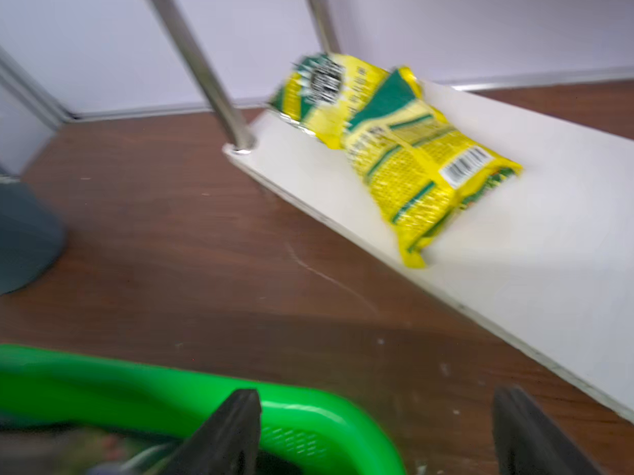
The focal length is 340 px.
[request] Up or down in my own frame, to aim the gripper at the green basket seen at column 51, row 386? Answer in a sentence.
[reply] In the tool frame, pointing straight at the green basket seen at column 51, row 386 requires the gripper to move down.
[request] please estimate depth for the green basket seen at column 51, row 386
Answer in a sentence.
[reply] The green basket seen at column 51, row 386 sits 9.4 inches from the camera.
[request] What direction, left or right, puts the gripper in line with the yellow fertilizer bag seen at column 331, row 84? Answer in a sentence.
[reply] Relative to the end effector, the yellow fertilizer bag seen at column 331, row 84 falls on the left.
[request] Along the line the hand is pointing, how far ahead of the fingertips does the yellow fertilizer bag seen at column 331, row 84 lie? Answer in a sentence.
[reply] The gripper's remaining advance to be level with the yellow fertilizer bag seen at column 331, row 84 is 11.7 inches.
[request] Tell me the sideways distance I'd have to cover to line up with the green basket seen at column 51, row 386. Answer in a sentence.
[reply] Seen from the wrist camera, the green basket seen at column 51, row 386 is offset from the fingertips by 8.4 inches left.
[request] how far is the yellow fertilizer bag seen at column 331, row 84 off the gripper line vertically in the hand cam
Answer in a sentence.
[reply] The up/down move of the end effector in its own frame that lines it up with the yellow fertilizer bag seen at column 331, row 84 is 1.6 inches up.
